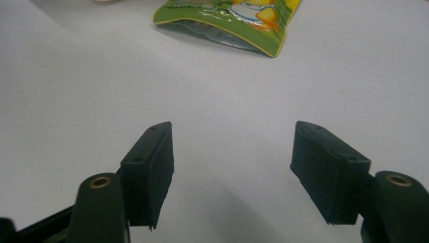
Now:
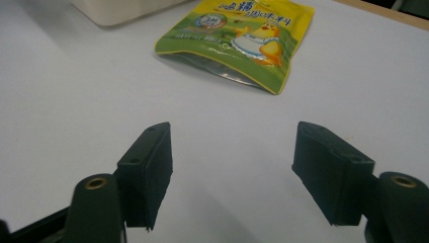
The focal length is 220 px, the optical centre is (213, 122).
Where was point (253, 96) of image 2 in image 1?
[251, 60]
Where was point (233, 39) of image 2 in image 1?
[230, 7]
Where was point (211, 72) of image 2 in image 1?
[210, 39]
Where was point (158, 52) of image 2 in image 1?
[157, 22]
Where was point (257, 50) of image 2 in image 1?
[254, 16]
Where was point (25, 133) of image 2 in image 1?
[33, 98]
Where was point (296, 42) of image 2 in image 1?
[291, 10]
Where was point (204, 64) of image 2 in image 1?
[203, 31]
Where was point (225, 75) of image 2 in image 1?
[223, 41]
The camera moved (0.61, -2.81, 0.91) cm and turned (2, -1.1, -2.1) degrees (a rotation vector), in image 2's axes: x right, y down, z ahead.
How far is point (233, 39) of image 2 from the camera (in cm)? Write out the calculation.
Match in image 1: (230, 7)
Lens distortion: small
Without the rotation = (230, 7) rotated by (-2, 1.1, 2.1) degrees = (238, 17)
Parallax in y = 17 − 39 = -22 px
Pixels from centre = 17 − 122 = -105 px
Depth = (focal length × move down − pixels from centre × move ahead) ÷ parallax = (220 × (-2.81) − (-105) × 0.91) ÷ (-22) = (-618.2 − (-95.55)) ÷ (-22) = -522.65 ÷ (-22) = 23.8 cm
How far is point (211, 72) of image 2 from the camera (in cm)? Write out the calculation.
Match in image 1: (210, 39)
Lens distortion: small
Without the rotation = (210, 39) rotated by (-2, 1.1, 2.1) degrees = (217, 48)
Parallax in y = 48 − 72 = -24 px
Pixels from centre = 48 − 122 = -74 px
Depth = (focal length × move down − pixels from centre × move ahead) ÷ parallax = (220 × (-2.81) − (-74) × 0.91) ÷ (-24) = (-618.2 − (-67.34)) ÷ (-24) = -550.86 ÷ (-24) = 23.0 cm
